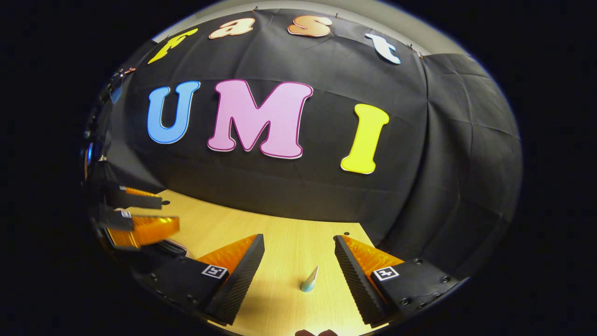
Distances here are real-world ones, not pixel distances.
Straight-line distance, the spot at (287, 154) to the spot at (172, 161): 56 cm.
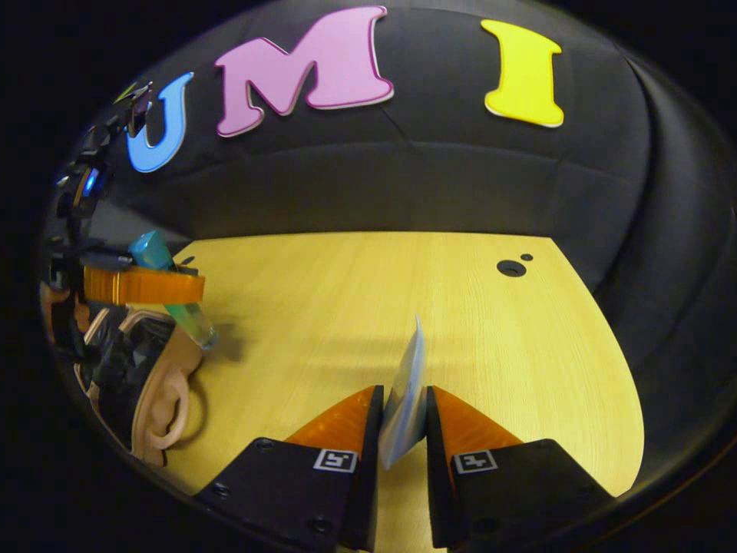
Straight-line distance, the spot at (242, 415) to the spot at (301, 240): 45 cm.
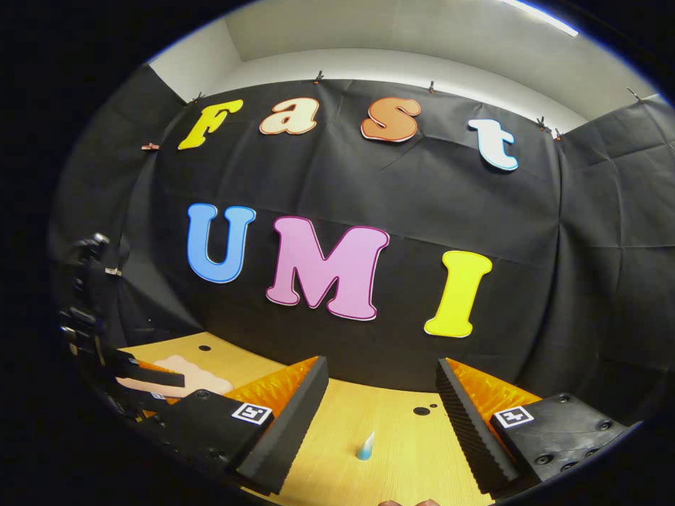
Straight-line distance, the spot at (440, 96) to the spot at (341, 117): 43 cm.
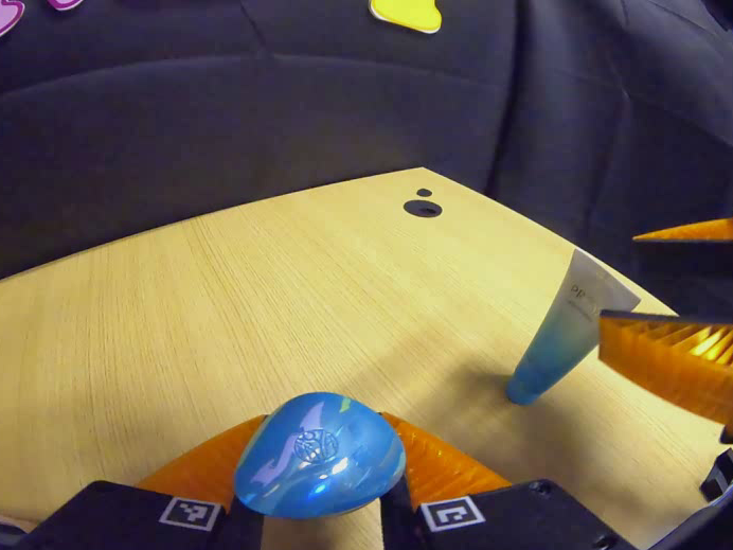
Straight-line distance, the spot at (280, 71) to the spot at (227, 312): 30 cm.
